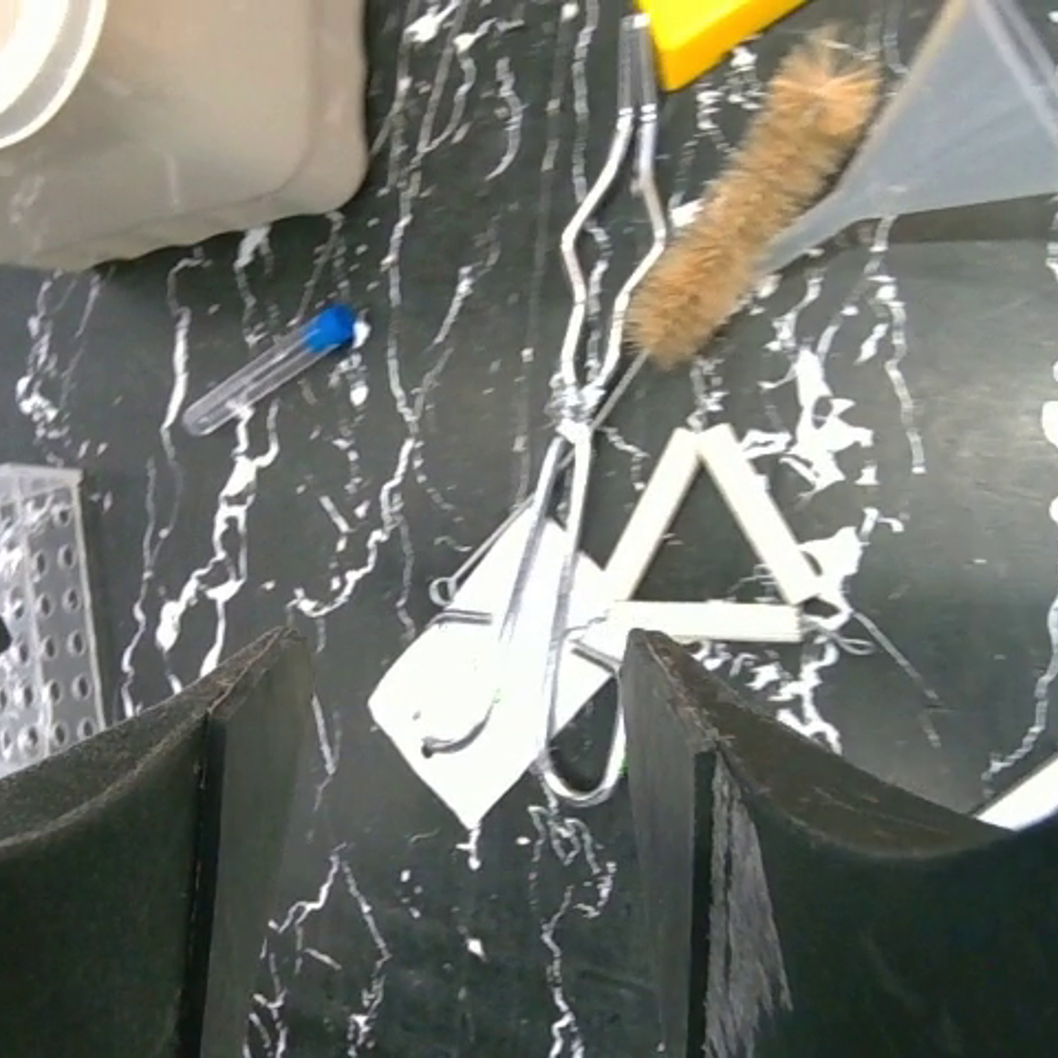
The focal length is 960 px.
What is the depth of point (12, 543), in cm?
43.7
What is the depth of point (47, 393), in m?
0.431
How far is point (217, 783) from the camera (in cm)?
9.7
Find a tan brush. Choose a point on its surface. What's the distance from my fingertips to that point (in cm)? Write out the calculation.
Where the fingertips would meet: at (460, 652), depth ≈ 14.9 cm
Tan brush: at (823, 87), depth ≈ 24.5 cm
Ahead = object depth - fingertip depth = 24.5 - 14.9 = 9.6 cm
Right of the fingertips ≈ 8.9 cm
Down from the fingertips ≈ -13.4 cm
Distance = √(ahead² + right² + down²) = √(9.6² + 8.9² + (-13.4)²) = 18.7 cm
